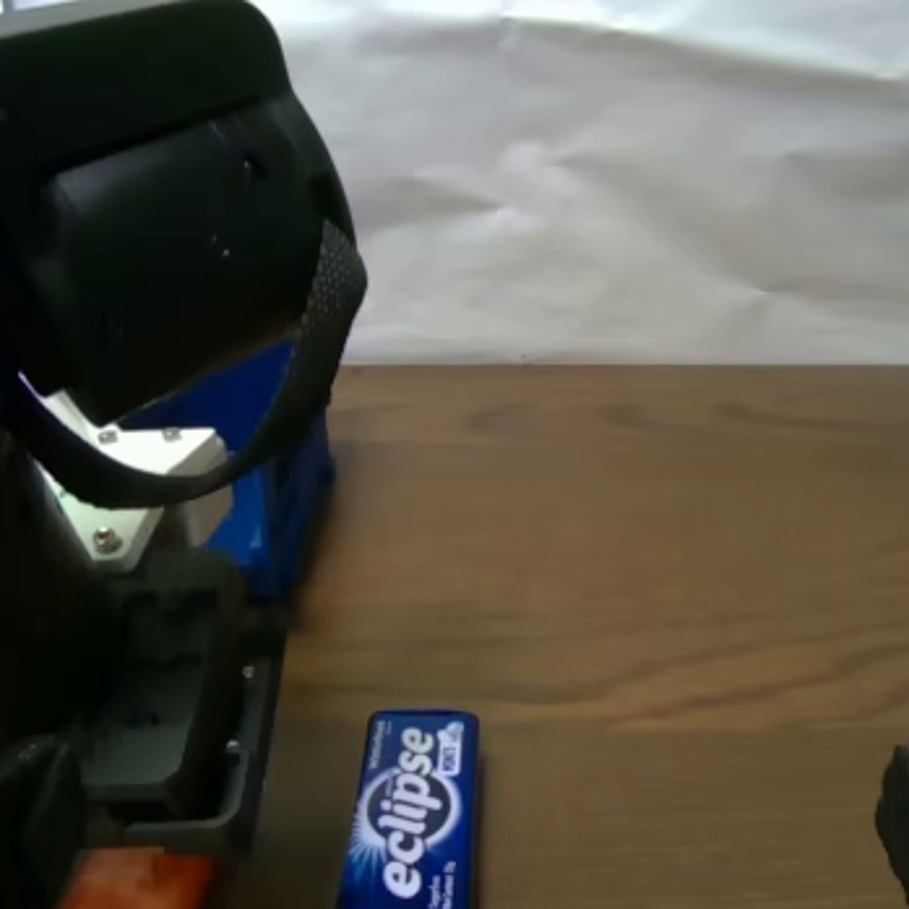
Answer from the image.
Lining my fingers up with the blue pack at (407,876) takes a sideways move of 26 millimeters to the left.
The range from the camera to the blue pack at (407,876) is 243 millimeters.
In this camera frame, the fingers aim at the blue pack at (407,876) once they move down.
